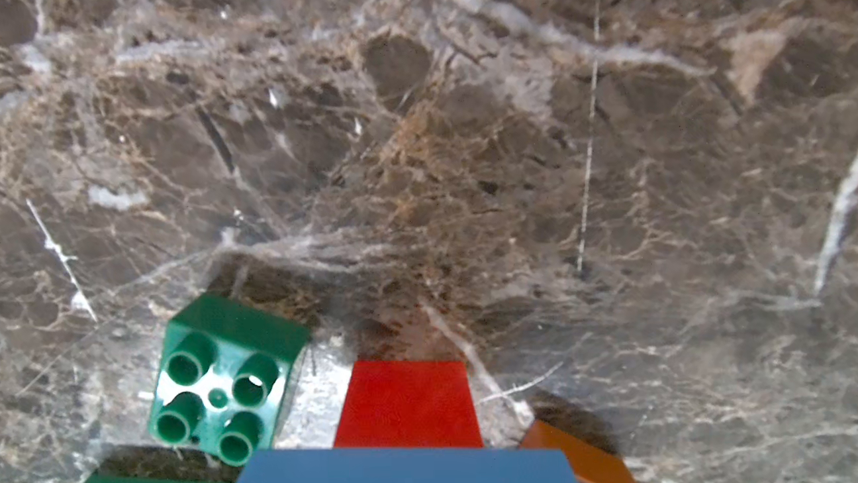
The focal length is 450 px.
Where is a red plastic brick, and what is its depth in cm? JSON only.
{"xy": [410, 405], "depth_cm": 11.0}
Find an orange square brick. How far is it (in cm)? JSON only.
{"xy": [600, 468], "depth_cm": 12.8}
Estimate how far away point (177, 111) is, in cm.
11.4
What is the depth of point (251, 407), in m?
0.109
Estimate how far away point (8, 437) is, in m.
0.141
